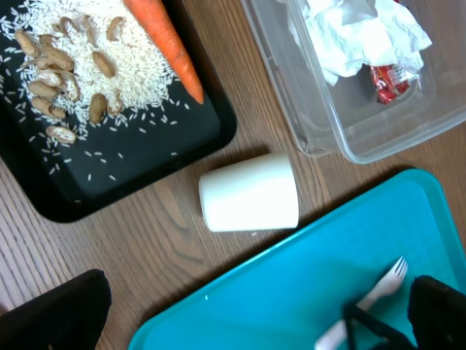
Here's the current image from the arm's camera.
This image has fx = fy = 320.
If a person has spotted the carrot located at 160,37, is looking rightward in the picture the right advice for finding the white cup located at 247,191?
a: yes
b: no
a
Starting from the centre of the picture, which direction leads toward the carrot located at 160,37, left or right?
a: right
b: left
b
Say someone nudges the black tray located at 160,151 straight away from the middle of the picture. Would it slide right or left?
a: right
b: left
b
